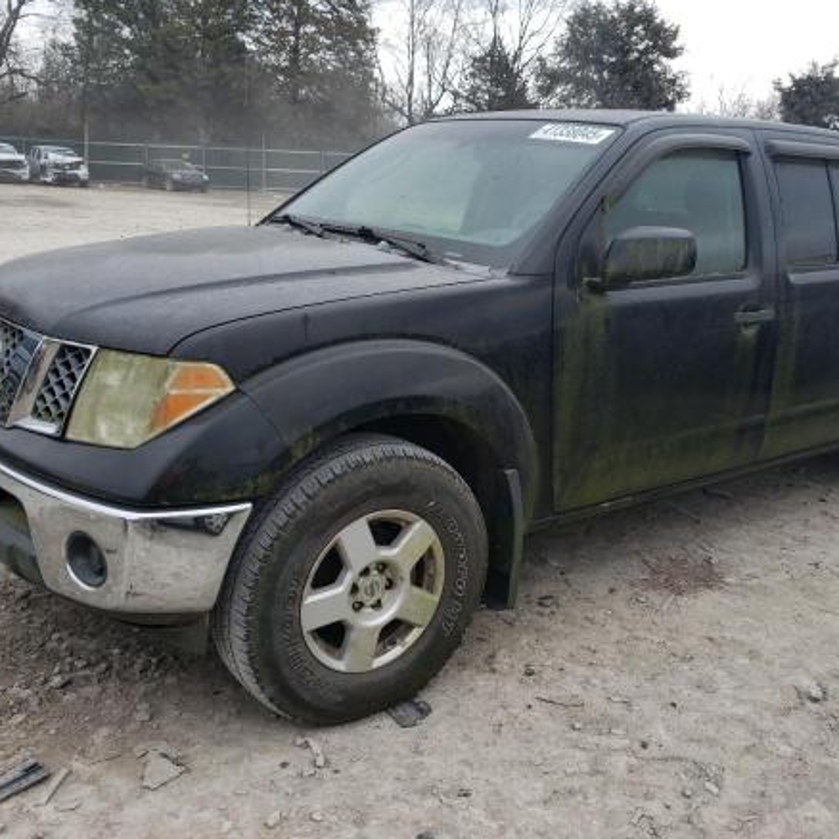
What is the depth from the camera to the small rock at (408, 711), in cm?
292.2
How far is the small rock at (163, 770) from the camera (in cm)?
259.2
